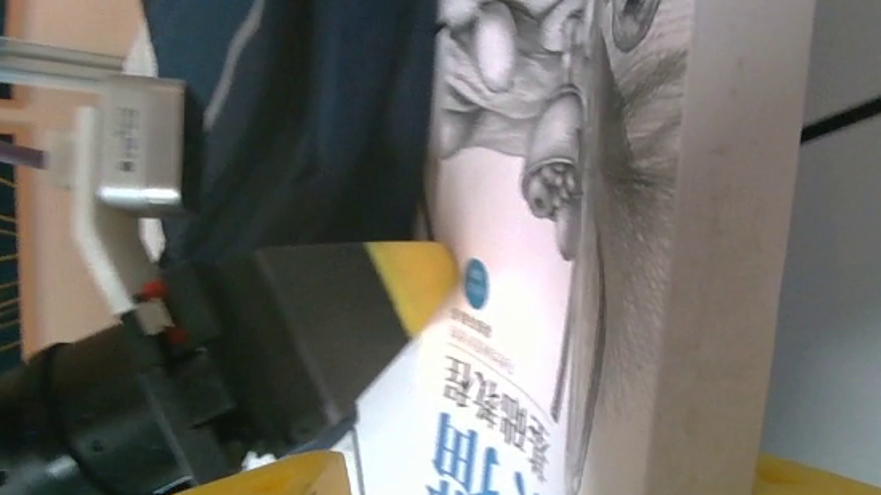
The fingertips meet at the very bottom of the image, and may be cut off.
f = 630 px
distance camera the workbook located at <655, 340>
Answer: Its depth is about 6.6 centimeters.
Find the left/right offset of the workbook located at <655, 340> relative to the tips of the gripper.
Answer: 1.4 centimeters to the right to line up with the workbook located at <655, 340>.
